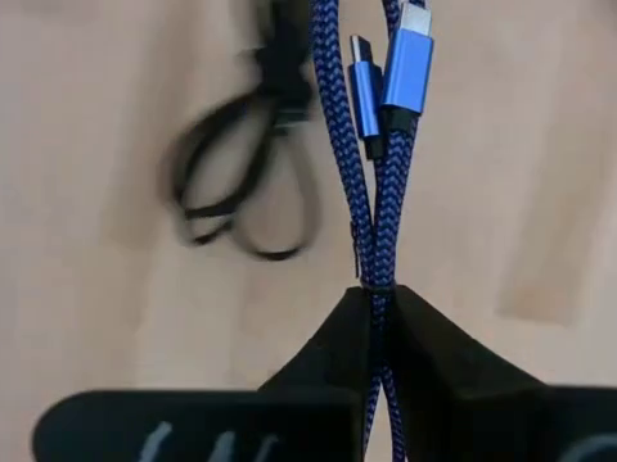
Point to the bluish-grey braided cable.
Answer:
(370,153)

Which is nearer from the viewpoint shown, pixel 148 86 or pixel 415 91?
pixel 415 91

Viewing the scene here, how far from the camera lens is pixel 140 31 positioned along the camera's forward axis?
0.673 ft

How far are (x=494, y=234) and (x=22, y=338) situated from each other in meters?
0.252

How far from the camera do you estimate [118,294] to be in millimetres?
217

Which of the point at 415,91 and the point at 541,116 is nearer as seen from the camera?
the point at 415,91

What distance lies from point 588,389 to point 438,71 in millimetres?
207

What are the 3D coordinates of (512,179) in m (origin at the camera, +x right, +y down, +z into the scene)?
(0.110, -0.028, 0.220)

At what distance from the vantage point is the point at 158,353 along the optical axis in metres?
0.221

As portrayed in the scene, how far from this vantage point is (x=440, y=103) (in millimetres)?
214

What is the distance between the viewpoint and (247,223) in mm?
216

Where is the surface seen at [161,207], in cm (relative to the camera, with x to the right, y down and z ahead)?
(-7.4, -1.2, 21.4)

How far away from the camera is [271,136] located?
19.4 centimetres

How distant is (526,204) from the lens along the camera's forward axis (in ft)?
0.727

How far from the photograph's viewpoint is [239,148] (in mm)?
212

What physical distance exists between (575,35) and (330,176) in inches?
5.92

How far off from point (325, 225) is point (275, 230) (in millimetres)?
26
